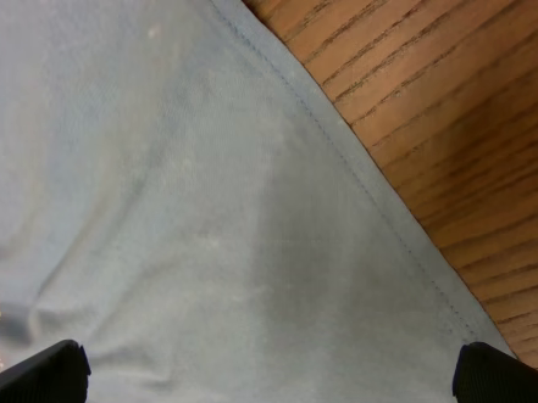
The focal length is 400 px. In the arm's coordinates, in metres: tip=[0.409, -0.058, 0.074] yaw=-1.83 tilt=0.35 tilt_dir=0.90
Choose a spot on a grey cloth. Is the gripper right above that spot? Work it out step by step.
Grey cloth: at (145, 208)
Going straight down, the gripper lands at: (333, 247)
Offset right in the picture: about -0.094 m
Offset up in the picture: about 0.008 m
Picture right, in the arm's axes = (cos(yaw), sin(yaw)) = (cos(-1.83), sin(-1.83)) = (-0.256, -0.967)
Picture up, in the arm's axes = (-sin(yaw), cos(yaw)) = (0.967, -0.256)
Move = offset right * picture right + offset up * picture up = -0.094 * (-0.256, -0.967) + 0.008 * (0.967, -0.256) = (0.032, 0.089) m
Target = tip + move = (0.409, -0.058) + (0.032, 0.089) = (0.441, 0.031) m
Length of the move = sqrt(0.032^2 + 0.089^2) = 0.095 m
Lined up (within 0.02 m)? 0.095 >= 0.02, so no
